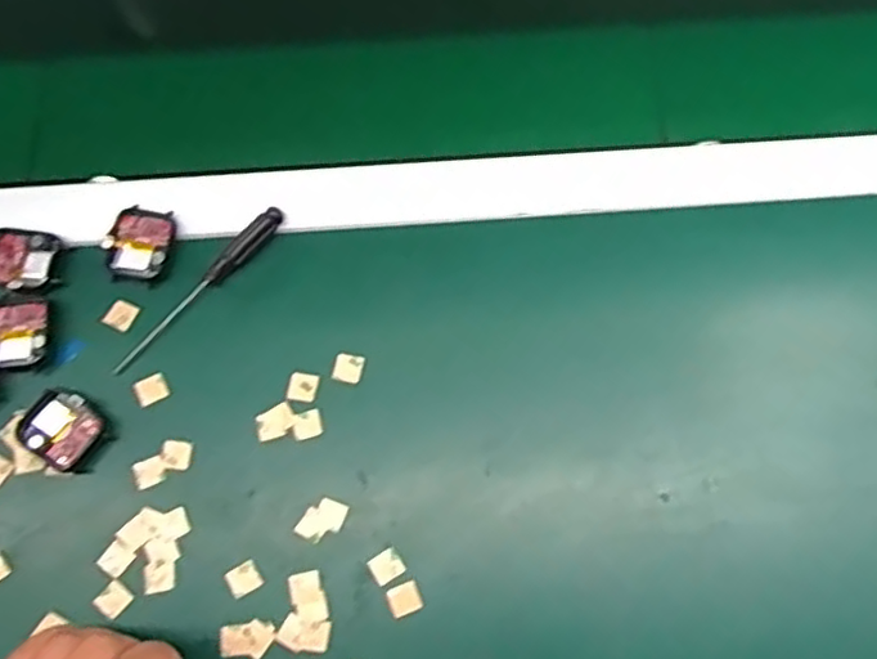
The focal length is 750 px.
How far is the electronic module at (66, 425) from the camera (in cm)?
42.9
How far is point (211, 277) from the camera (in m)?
0.446
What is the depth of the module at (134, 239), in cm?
45.8
